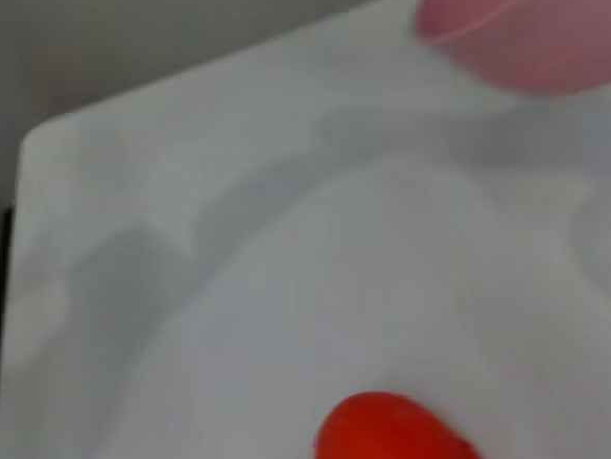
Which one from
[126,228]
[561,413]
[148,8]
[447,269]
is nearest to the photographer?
[561,413]

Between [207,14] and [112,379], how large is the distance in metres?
1.055

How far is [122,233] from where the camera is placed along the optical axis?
55.3 centimetres

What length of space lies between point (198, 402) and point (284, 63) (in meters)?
0.436

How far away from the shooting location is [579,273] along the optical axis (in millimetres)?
400

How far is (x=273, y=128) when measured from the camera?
24.49 inches

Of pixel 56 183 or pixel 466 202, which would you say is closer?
pixel 466 202

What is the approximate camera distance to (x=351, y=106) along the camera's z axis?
0.616 meters

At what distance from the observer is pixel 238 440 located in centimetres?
37.4

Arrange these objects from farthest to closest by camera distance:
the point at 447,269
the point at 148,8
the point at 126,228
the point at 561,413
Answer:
the point at 148,8 > the point at 126,228 > the point at 447,269 > the point at 561,413

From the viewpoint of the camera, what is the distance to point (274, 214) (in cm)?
52.0

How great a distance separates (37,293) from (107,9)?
993mm

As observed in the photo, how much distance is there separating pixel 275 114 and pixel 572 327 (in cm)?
37.1

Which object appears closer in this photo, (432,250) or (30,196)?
(432,250)

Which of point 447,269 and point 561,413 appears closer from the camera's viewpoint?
point 561,413

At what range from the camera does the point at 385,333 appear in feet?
1.321

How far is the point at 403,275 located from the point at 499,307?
70 millimetres

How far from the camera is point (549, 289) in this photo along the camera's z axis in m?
0.397

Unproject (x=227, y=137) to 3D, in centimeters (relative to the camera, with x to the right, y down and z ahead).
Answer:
(-7.8, -9.1, 63.0)

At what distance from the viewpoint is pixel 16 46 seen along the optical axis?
142.2 cm

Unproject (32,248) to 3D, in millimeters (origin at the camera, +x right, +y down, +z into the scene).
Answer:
(-240, 17, 569)

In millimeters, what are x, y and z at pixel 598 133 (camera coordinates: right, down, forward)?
(232, -76, 498)

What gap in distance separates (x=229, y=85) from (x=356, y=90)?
15.8cm
